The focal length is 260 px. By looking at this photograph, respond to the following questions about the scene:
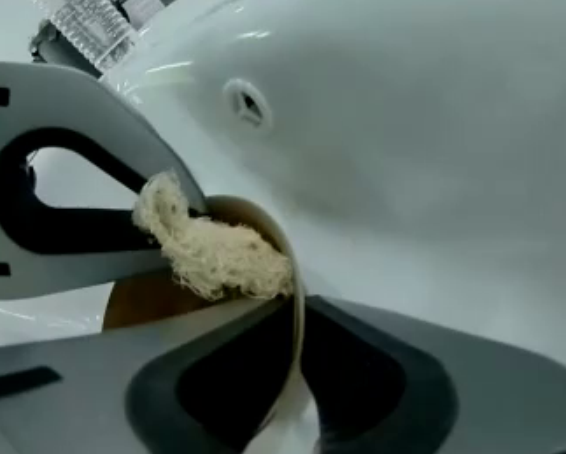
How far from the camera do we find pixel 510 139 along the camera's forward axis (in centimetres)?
5.5

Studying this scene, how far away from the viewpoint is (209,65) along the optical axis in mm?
106

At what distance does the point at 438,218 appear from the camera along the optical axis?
0.09 meters

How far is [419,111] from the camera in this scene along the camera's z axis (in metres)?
0.07

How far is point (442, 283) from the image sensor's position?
0.10 metres

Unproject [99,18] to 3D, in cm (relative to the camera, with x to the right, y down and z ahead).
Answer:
(-21.9, -22.3, 20.8)

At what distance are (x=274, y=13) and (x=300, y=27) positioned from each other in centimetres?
1.6

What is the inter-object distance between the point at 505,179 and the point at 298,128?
0.246 ft

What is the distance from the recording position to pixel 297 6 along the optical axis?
2.68 inches

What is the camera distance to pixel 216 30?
9.8 centimetres

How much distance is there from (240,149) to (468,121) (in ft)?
0.35

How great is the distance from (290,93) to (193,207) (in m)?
0.07

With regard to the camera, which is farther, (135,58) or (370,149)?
(135,58)

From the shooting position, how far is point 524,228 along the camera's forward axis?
0.07 metres

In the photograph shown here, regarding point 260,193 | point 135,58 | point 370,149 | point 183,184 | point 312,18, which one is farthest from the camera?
point 135,58

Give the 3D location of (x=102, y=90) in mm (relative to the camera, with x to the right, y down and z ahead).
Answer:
(-68, -47, 78)

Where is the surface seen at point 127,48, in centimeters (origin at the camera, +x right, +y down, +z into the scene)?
(-19.1, -20.0, 24.2)

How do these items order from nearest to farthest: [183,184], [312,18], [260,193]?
[312,18]
[183,184]
[260,193]

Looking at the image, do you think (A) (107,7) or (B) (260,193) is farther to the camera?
(A) (107,7)

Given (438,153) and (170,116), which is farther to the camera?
(170,116)

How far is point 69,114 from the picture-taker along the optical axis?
73 mm

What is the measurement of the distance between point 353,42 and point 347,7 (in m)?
0.01

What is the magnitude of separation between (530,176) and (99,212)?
0.16 m
